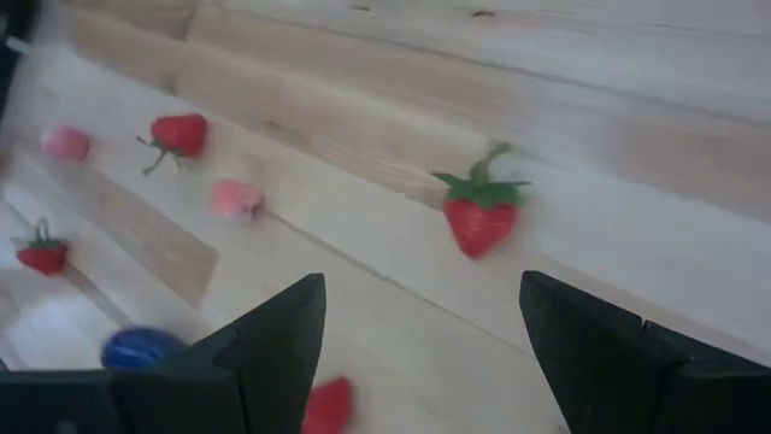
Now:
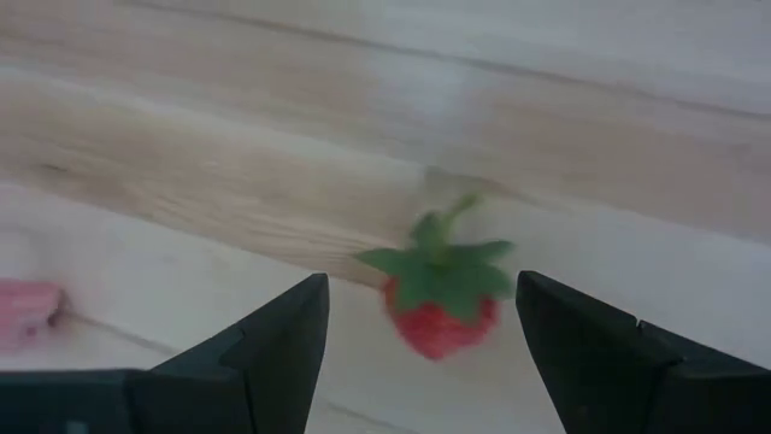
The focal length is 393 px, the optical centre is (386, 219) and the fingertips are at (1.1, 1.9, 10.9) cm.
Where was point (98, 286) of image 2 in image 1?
[283, 194]
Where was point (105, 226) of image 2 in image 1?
[295, 159]
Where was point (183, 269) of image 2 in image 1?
[333, 190]
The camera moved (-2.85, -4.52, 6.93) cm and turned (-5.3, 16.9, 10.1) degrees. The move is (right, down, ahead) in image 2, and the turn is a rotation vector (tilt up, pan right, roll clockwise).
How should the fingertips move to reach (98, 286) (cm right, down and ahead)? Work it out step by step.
In image 1: (283, 194)
Lens distortion: small
Without the rotation = (283, 194) rotated by (5.3, -16.9, -10.1) degrees = (136, 184)
Shift in y = 184 − 286 = -102 px
Pixels from centre = 184 − 219 = -35 px
Depth = (focal length × move down − pixels from centre × move ahead) ÷ shift = (393 × (-4.52) − (-35) × 6.93) ÷ (-102) = (-1776.36 − (-242.55)) ÷ (-102) = -1533.81 ÷ (-102) = 15.0 cm
Right of the camera = (x − centre x) × depth ÷ focal length = (98 − 386) × 15.0 ÷ 393 = -11.0 cm
Down from the camera = (y − centre y) × depth ÷ focal length = (286 − 219) × 15.0 ÷ 393 = 2.6 cm
Offset = (right, down, depth) − fingertips = (-11.0, 2.6, 15.0) − (1.1, 1.9, 10.9) = (-12.1, 0.7, 4.1) cm
Would the fingertips close on that exact spot? no
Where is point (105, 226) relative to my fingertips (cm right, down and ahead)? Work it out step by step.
In image 1: (295, 159)
Lens distortion: small
Without the rotation = (295, 159) rotated by (5.3, -16.9, -10.1) degrees = (142, 142)
Shift in y = 142 − 226 = -84 px
Pixels from centre = 142 − 219 = -77 px
Depth = (focal length × move down − pixels from centre × move ahead) ÷ shift = (393 × (-4.52) − (-77) × 6.93) ÷ (-84) = (-1776.36 − (-533.61)) ÷ (-84) = -1242.75 ÷ (-84) = 14.8 cm
Right of the camera = (x − centre x) × depth ÷ focal length = (105 − 386) × 14.8 ÷ 393 = -10.6 cm
Down from the camera = (y − centre y) × depth ÷ focal length = (226 − 219) × 14.8 ÷ 393 = 0.3 cm
Offset = (right, down, depth) − fingertips = (-10.6, 0.3, 14.8) − (1.1, 1.9, 10.9) = (-11.7, -1.6, 3.9) cm
Would the fingertips close on that exact spot? no
